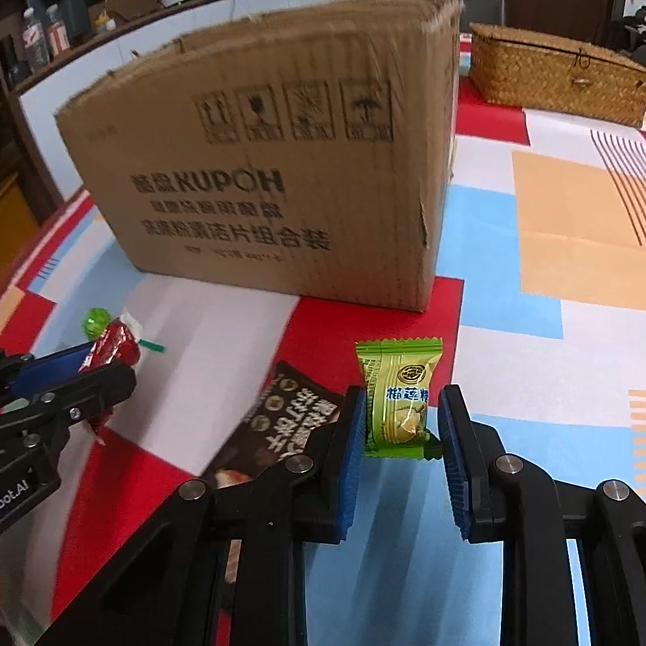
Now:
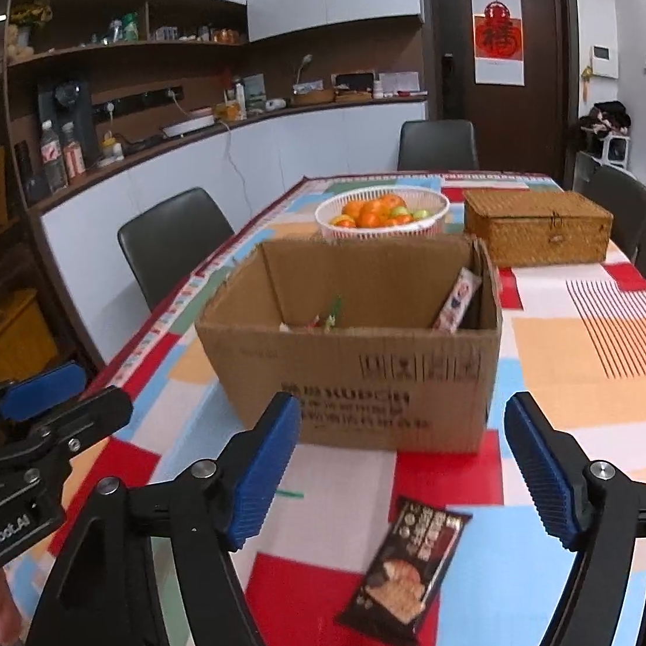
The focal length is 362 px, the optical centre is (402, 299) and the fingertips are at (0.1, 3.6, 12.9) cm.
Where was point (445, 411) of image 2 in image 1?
[347, 212]
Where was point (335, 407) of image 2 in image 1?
[195, 209]
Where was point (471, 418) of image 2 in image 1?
[396, 233]
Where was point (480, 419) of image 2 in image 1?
[414, 240]
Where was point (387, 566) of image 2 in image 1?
[222, 476]
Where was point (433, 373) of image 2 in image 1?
[308, 123]
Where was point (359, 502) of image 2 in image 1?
[221, 367]
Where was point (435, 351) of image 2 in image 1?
[301, 70]
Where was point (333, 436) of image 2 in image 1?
[210, 264]
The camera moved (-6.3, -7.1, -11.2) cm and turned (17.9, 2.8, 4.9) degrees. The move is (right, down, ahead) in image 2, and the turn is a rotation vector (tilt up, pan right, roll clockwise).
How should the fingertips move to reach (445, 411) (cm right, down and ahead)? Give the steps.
Same point in image 1: (347, 212)
Lens distortion: small
With the camera's turn undone = (347, 212) rotated by (-17.9, -2.8, -4.9) degrees = (328, 332)
Shift in x = 328 - 445 = -117 px
Pixels from centre = 328 - 402 = -74 px
Depth = (focal length × move right - pixels from centre × move ahead) / shift = (362 × (-6.3) - (-74) × (-11.2)) / (-117) = (-2280.6 - 828.8) / (-117) = -3109.4 / (-117) = 26.6 cm
Right of the camera ≈ 3.2 cm
Down from the camera ≈ 8.5 cm
From the fingertips = (right, down, depth) - fingertips = (3.2, 8.5, 26.6) - (0.1, 3.6, 12.9) = (3.1, 4.9, 13.7) cm
Between the fingers? no
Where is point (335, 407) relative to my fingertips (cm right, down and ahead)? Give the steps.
Same point in image 1: (195, 209)
Lens distortion: too large to triangulate
Estimated depth ≈ 27.2 cm
Right of the camera ≈ -5.3 cm
Down from the camera ≈ 8.5 cm
From the fingertips = (right, down, depth) - fingertips = (-5.3, 8.5, 27.2) - (0.1, 3.6, 12.9) = (-5.4, 4.9, 14.3) cm
Between the fingers? no
